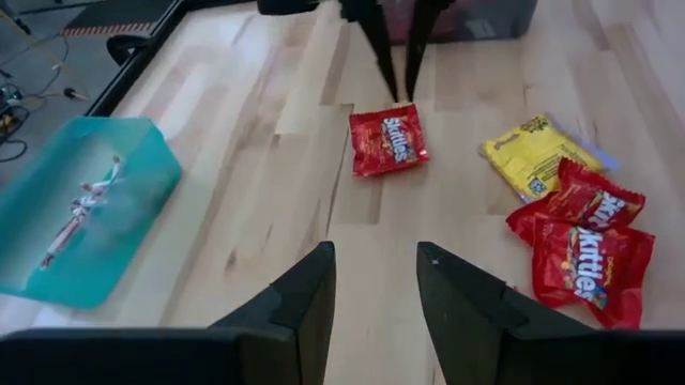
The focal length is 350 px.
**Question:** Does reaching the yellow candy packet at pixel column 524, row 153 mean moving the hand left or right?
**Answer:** The yellow candy packet at pixel column 524, row 153? right.

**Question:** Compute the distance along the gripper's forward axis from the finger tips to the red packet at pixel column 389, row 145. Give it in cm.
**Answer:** Roughly 22.8 cm ahead of the tips.

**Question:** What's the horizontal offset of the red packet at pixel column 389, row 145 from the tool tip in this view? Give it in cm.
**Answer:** About 3.0 cm to the right.

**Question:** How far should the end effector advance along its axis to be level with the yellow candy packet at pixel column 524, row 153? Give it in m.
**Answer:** 0.188 m.

